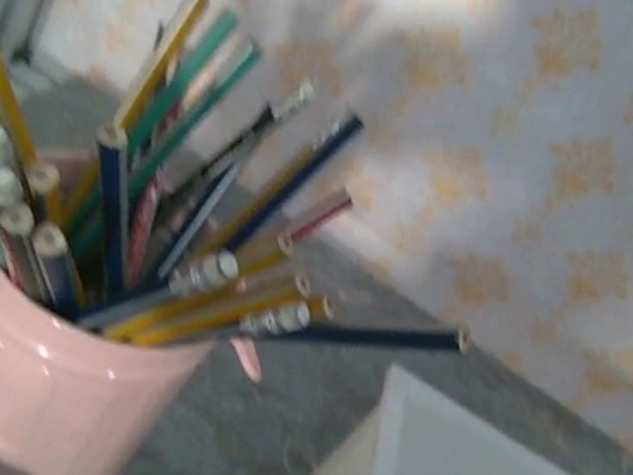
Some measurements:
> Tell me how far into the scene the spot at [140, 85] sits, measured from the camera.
Depth: 24.5 cm.
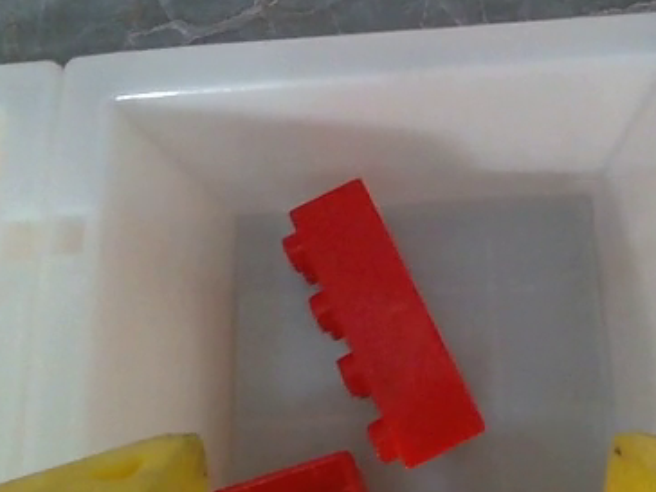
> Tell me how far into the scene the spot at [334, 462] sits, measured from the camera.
Depth: 16.1 cm.
